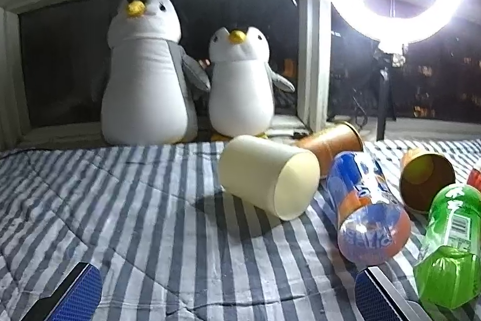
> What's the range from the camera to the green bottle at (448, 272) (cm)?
Roughly 17.9 cm.
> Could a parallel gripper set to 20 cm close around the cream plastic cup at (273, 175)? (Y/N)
Y.
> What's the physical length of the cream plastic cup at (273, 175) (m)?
Roughly 0.109 m.
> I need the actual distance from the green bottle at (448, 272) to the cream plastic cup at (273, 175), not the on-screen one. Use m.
Roughly 0.181 m.
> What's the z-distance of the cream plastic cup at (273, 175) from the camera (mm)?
Roughly 291 mm.
